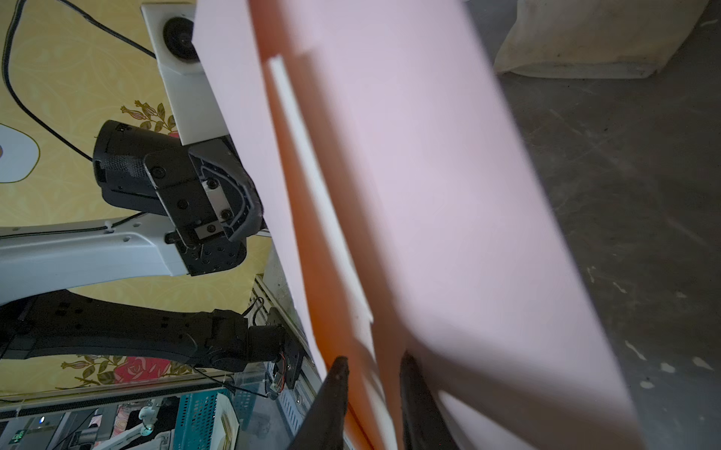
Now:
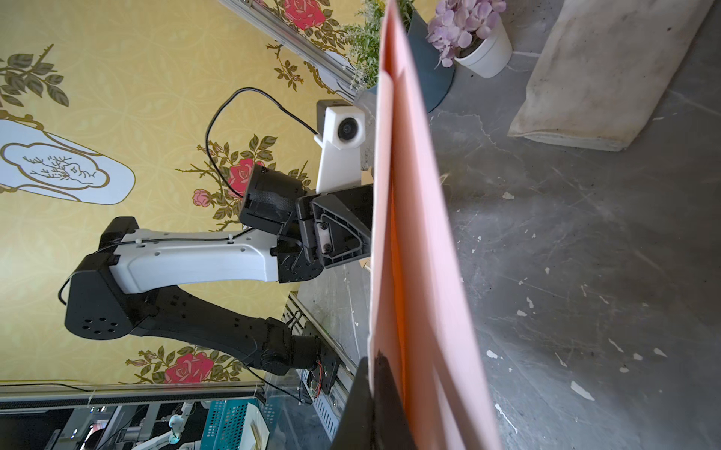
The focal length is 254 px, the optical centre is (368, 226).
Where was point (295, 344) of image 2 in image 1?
[252, 336]
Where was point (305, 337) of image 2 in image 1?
[267, 327]
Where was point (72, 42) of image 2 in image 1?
out of view
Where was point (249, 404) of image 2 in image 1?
[219, 394]
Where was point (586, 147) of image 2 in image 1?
[598, 77]
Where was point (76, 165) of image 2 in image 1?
out of view
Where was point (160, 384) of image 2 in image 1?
[109, 384]
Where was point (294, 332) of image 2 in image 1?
[257, 321]
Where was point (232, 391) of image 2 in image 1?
[196, 384]
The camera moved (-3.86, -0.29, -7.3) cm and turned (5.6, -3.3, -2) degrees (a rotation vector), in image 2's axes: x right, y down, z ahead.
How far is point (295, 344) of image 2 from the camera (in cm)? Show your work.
Same point in image 1: (252, 336)
Lens distortion: small, but non-square pixels can throw off triangulation
Depth ≈ 53.4 cm
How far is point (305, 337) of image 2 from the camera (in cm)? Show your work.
Same point in image 1: (267, 327)
Lens distortion: small
With the camera's turn undone = (267, 327) rotated by (-5.6, 3.3, 2) degrees = (276, 351)
Parallax in x = 276 - 305 = -29 px
Pixels from centre = 276 - 368 = -92 px
Depth = (focal length · move right - pixels from centre · move ahead) / parallax = (254 · (-3.86) - (-92) · (-7.3)) / (-29) = (-980.44 - 671.6) / (-29) = -1652.04 / (-29) = 57.0 cm
